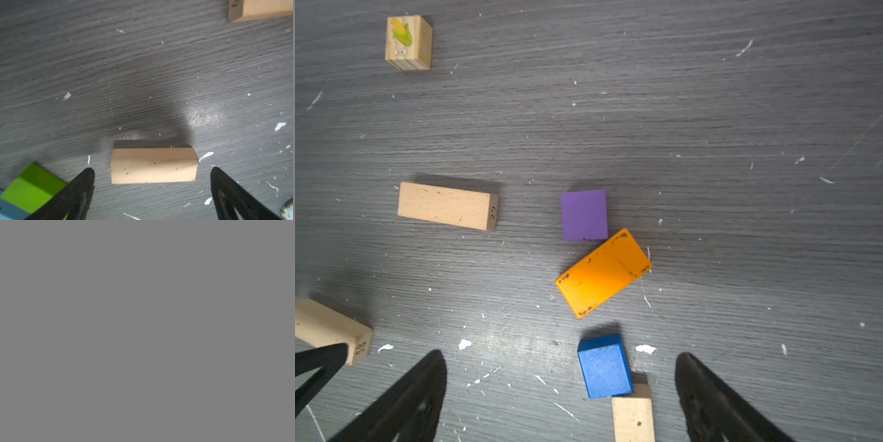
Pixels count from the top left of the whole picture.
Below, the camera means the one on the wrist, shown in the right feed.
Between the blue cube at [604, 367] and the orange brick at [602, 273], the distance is 5.7 cm.
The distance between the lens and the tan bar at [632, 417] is 16.1 cm.
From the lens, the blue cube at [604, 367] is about 16.1 cm away.
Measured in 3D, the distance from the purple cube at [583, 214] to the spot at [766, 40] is 15.1 cm.
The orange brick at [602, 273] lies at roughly 16.1 cm from the camera.
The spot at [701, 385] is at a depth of 8.1 cm.
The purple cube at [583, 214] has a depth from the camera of 16.2 cm.
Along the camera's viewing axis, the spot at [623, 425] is 16.2 cm out.
